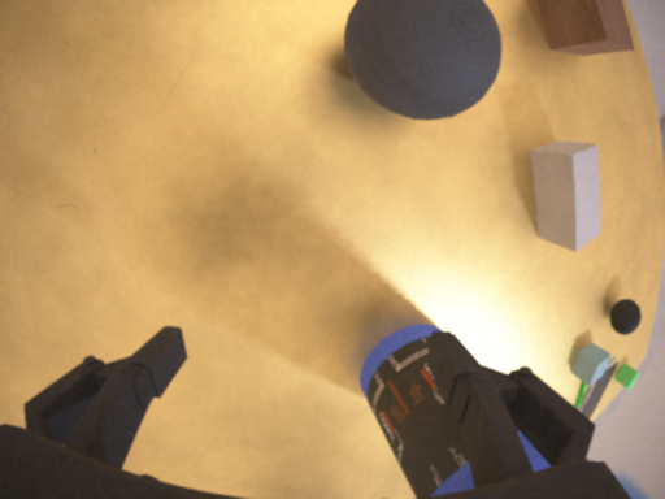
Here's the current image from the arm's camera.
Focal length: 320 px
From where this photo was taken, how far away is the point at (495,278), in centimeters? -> Its depth is about 19.8cm.
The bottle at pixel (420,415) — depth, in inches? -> It's about 5.2in away.
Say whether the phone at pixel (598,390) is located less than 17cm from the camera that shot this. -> no
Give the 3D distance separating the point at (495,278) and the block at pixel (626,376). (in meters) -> They're about 0.445m apart.
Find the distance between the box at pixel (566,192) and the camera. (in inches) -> Around 6.2in.
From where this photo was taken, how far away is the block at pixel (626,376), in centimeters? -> Around 33.5cm.
